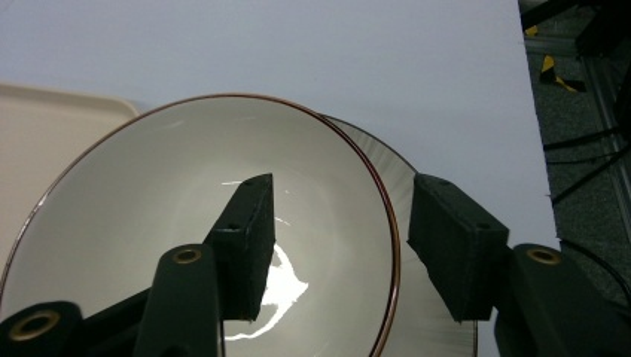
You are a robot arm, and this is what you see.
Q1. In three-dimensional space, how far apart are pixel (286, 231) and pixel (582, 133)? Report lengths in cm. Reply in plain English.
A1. The segment joining pixel (286, 231) and pixel (582, 133) has a length of 139.7 centimetres.

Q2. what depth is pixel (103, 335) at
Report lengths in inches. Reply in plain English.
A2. From where the picture was taken, pixel (103, 335) is about 2.4 inches away.

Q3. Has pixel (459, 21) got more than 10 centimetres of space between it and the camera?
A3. Yes

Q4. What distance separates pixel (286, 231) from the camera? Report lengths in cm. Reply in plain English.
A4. The z-distance from the camera to pixel (286, 231) is 15.9 centimetres.

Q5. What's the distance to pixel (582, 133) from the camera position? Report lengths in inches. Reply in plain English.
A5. Pixel (582, 133) is at a depth of 45.1 inches.

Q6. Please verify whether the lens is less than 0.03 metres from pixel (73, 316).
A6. No

